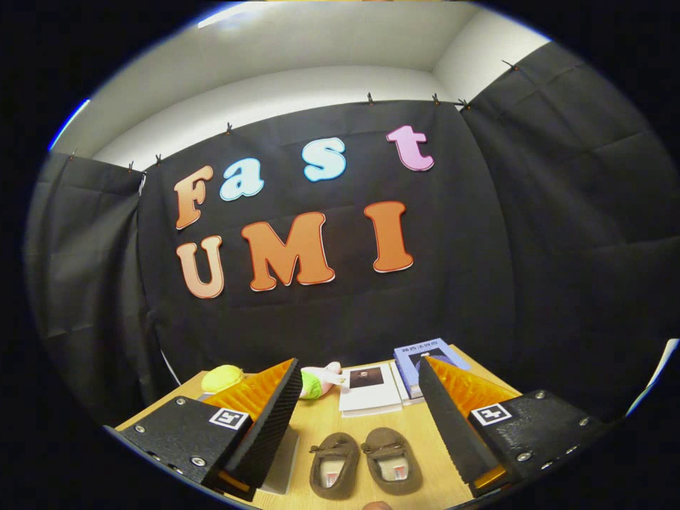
As far as I can tell, point 499,213 is 84.9 centimeters from the camera.
The camera sees the blue book at 411,358 at a depth of 56.9 centimeters.
The additional distance from the camera to point 472,162, beyond the small plush toy at 319,380, is 30.5 centimeters.
The straight-line distance between point 292,306 and the white booklet at 369,389 is 49.0 centimeters.
Along the camera's viewing axis, the white booklet at 369,389 is 54.6 centimeters out.
